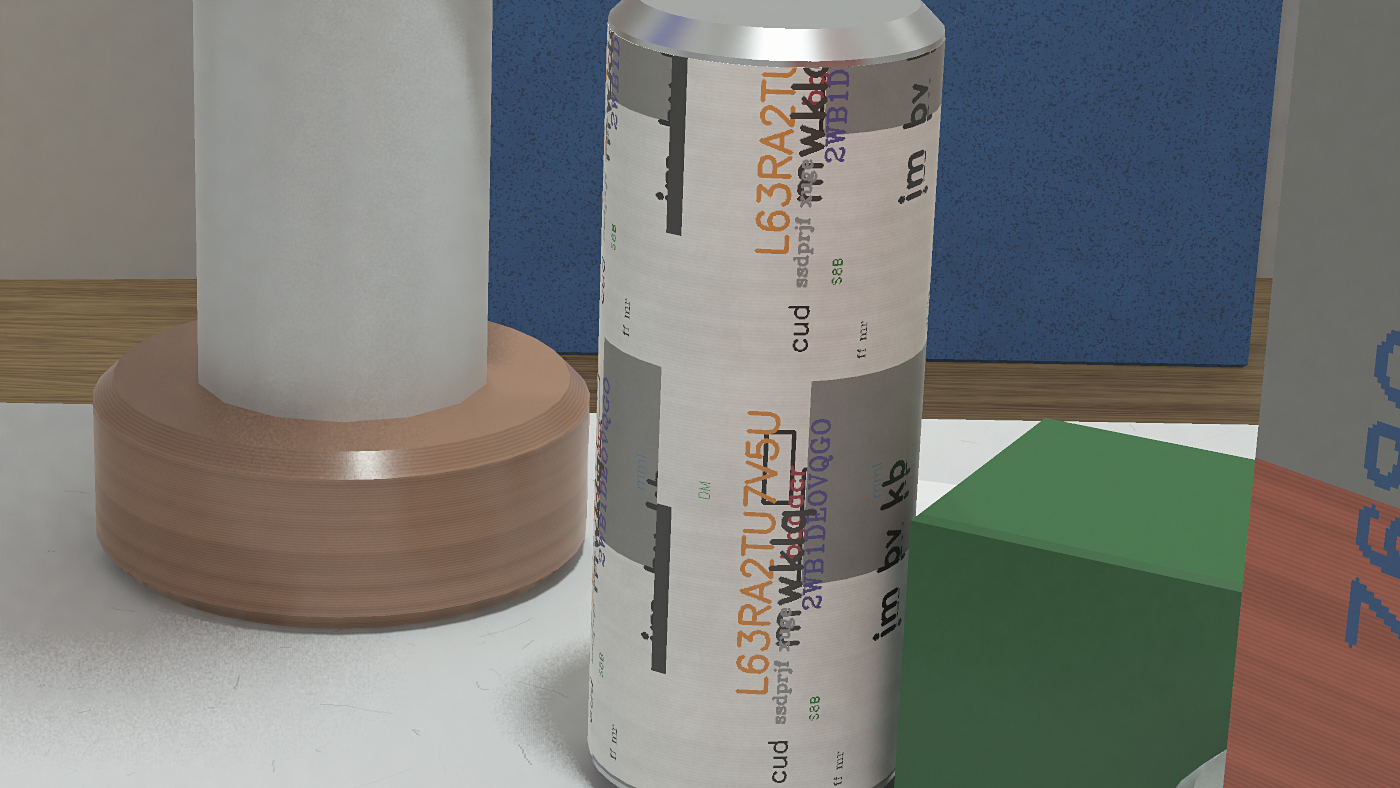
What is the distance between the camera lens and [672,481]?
0.521m

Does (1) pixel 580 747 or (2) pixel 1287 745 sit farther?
(1) pixel 580 747

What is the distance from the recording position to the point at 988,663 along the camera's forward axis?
0.526m

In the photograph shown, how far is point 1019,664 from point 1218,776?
0.047 m

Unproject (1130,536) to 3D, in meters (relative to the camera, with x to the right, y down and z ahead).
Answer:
(0.068, 0.022, 0.520)

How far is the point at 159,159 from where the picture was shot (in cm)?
284.0

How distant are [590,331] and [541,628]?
2097 mm

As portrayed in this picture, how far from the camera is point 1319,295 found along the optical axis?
0.260m

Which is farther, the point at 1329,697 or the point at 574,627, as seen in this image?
the point at 574,627

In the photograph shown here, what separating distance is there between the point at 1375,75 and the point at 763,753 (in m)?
0.295

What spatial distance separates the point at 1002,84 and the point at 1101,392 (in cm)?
26.2

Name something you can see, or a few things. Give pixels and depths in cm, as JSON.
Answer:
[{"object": "cube", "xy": [1074, 615], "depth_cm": 51.7}]

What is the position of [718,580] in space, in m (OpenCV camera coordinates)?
(0.003, 0.030, 0.523)

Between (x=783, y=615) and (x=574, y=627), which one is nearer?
(x=783, y=615)

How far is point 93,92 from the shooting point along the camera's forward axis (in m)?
2.813

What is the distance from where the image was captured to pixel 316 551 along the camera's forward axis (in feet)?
1.982

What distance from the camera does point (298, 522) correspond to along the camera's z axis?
602mm

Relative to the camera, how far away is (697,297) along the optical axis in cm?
51.0
